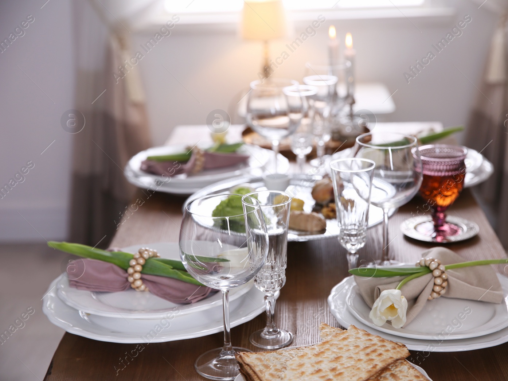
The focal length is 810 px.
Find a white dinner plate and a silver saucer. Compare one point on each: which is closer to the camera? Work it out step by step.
White dinner plate: at (149, 326), depth ~ 98.1 cm
Silver saucer: at (459, 222), depth ~ 129.9 cm
Comparison: 98.1 < 129.9
Closer: white dinner plate
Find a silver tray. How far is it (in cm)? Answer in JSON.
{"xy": [296, 192], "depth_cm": 139.1}
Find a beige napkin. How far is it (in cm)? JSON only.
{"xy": [424, 283], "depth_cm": 99.7}
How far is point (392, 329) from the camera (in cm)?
94.7
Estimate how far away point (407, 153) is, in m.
1.104
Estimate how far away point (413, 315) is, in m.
0.971
